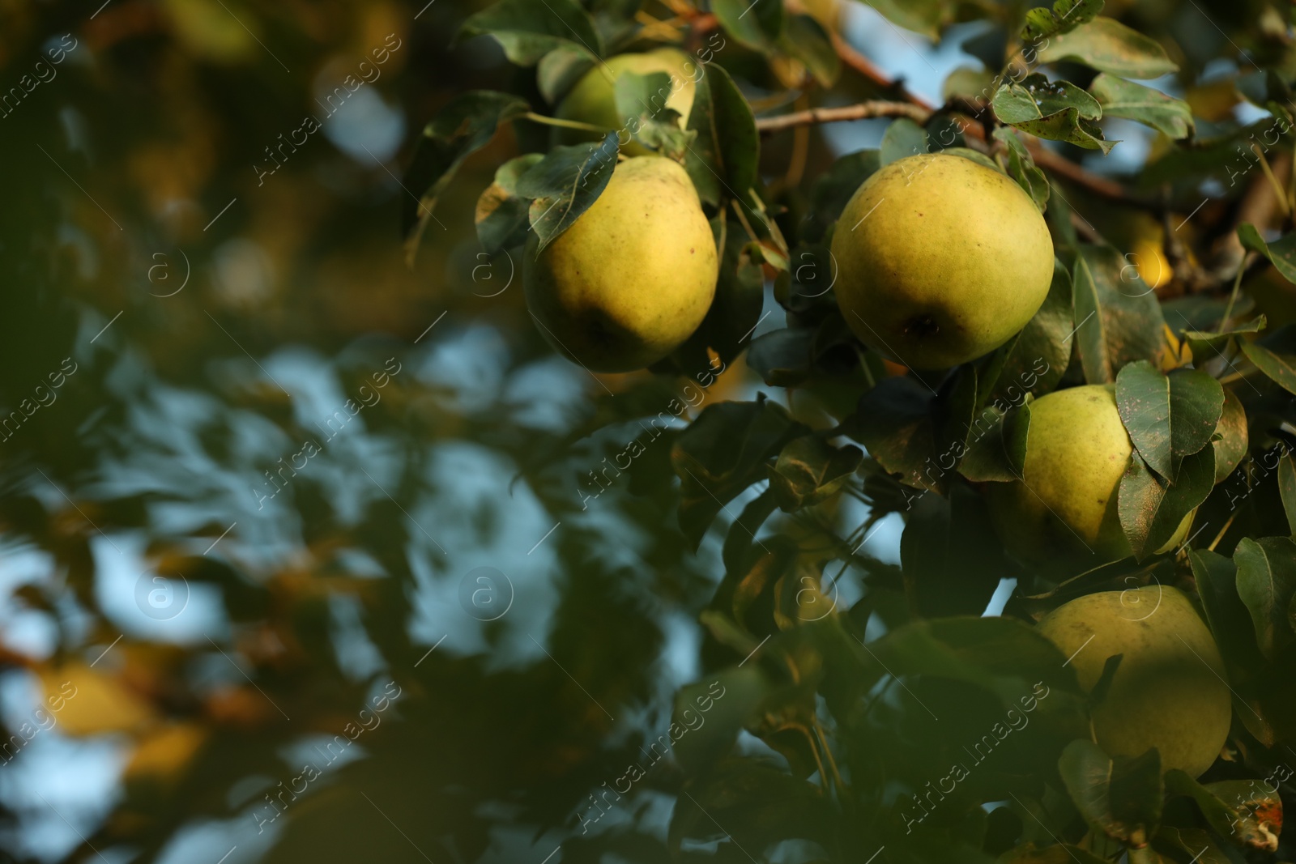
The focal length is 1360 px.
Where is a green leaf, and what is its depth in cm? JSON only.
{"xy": [975, 654], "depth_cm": 37.3}
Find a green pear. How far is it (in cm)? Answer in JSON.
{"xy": [941, 259], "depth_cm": 42.2}
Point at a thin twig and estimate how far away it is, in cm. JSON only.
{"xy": [842, 114], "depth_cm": 52.2}
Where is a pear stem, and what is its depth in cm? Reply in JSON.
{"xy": [565, 123], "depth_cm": 48.4}
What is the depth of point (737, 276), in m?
0.495
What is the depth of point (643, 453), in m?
0.540
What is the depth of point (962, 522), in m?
0.466
